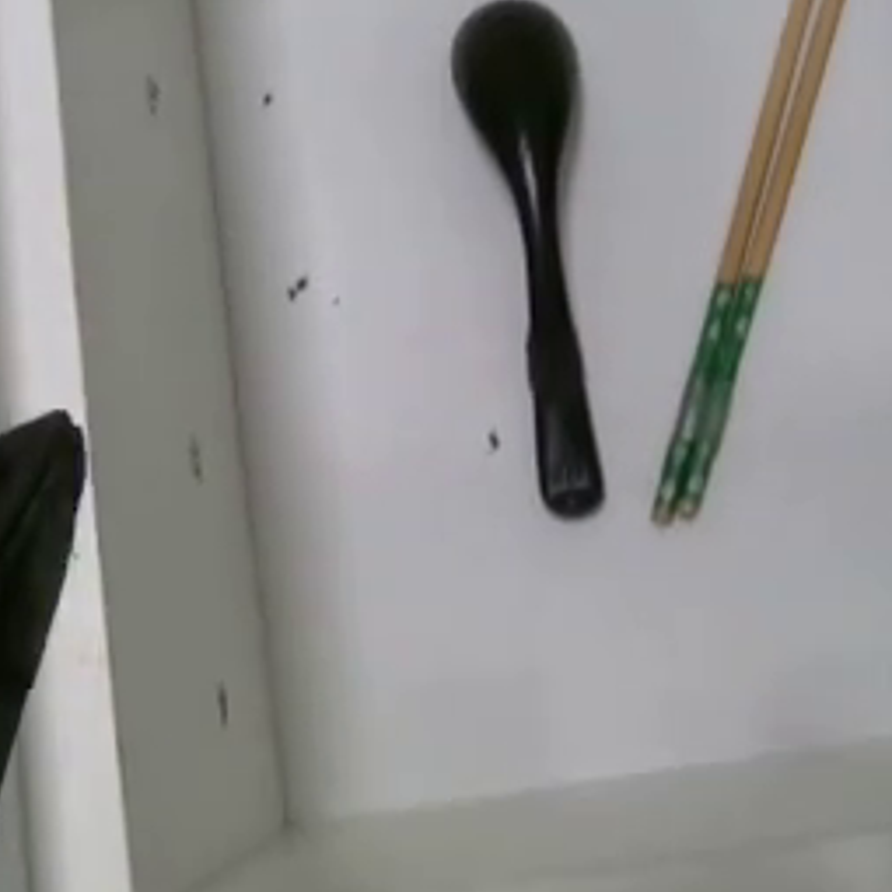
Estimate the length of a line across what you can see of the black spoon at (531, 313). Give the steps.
True span ≈ 15.7 cm
Edges: (511, 0), (544, 503)
Apparent span = √((544 - 511)² + (503 - 0)²) = 504 px
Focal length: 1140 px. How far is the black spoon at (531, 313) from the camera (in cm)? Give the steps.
Depth = focal length · true span / apparent span = 1140 · 15.7 / 504 = 35.5 cm
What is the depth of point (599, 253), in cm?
35.6
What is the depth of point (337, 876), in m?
0.234
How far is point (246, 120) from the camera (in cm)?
37.2
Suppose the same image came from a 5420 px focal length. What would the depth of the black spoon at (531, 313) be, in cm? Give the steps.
Depth = focal length · true span / apparent span = 5420 · 15.7 / 504 = 168.8 cm
